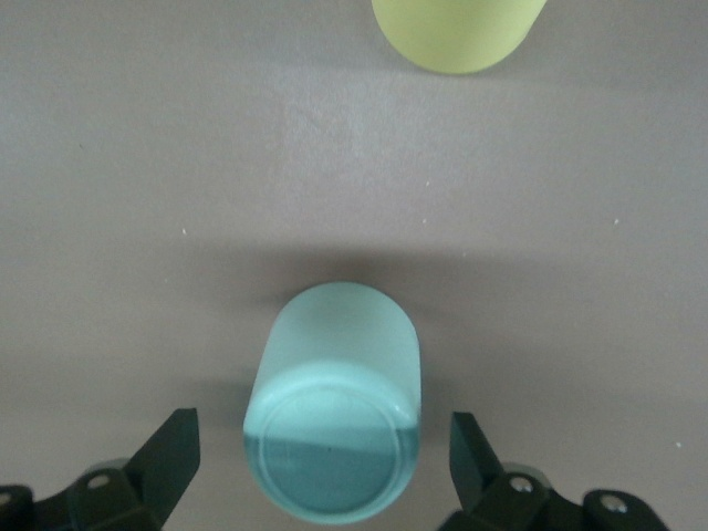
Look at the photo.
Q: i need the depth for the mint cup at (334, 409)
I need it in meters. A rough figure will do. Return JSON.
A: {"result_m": 0.13}
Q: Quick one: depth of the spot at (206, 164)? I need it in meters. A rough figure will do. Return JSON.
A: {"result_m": 0.20}
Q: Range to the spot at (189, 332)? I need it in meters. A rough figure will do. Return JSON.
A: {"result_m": 0.21}
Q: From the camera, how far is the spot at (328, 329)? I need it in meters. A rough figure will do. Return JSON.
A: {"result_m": 0.16}
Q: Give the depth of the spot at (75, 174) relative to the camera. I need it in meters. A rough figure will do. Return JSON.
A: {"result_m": 0.20}
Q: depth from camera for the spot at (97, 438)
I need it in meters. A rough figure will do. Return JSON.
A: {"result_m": 0.22}
